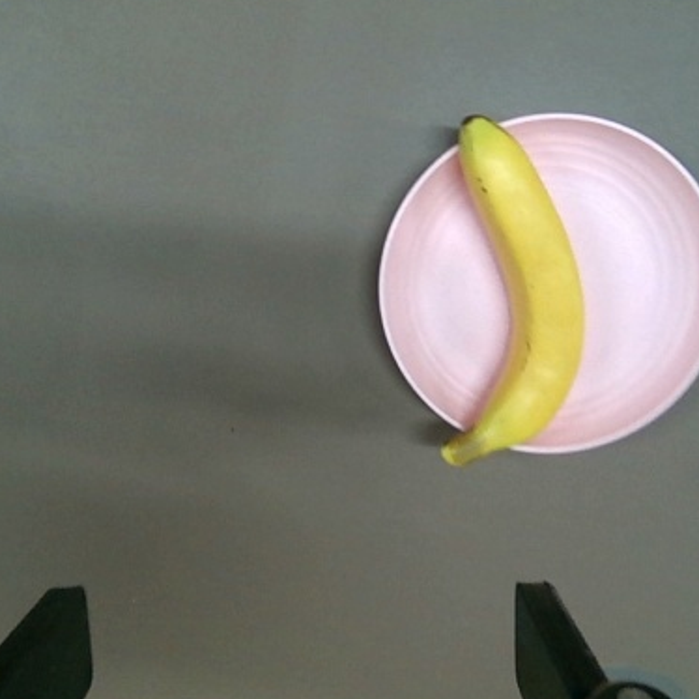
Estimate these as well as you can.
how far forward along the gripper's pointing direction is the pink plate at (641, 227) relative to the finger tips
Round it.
26 centimetres.
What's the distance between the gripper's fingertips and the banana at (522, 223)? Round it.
27 centimetres.
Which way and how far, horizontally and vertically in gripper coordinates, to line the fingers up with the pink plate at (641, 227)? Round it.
18 centimetres to the right, then 9 centimetres up.
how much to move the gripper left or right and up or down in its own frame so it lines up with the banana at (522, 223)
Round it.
10 centimetres to the right, then 9 centimetres up.
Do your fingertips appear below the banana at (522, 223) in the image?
Yes.
